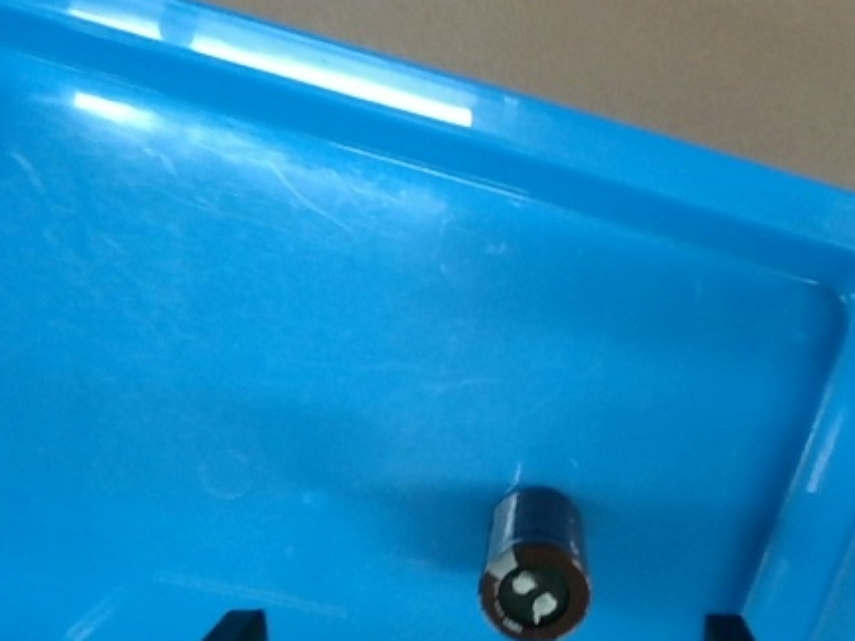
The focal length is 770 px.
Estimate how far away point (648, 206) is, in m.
0.207
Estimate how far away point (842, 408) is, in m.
0.227
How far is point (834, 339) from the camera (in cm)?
22.8
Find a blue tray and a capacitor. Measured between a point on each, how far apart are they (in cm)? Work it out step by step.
Blue tray: at (256, 297), depth ≈ 23.0 cm
Capacitor: at (533, 588), depth ≈ 20.4 cm
Gap across the image ≈ 11.5 cm
Depth gap = 23.0 - 20.4 = 2.6 cm
Total distance = √(gap across the image² + depth gap²) = √(11.5² + 2.6²) = 11.8 cm
